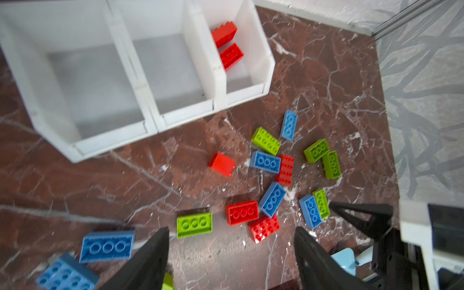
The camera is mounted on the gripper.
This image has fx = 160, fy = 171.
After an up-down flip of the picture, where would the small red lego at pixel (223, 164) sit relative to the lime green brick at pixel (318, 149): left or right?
Left.

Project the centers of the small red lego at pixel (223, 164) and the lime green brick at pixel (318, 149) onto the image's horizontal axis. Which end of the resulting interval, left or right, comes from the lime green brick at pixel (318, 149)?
Right.

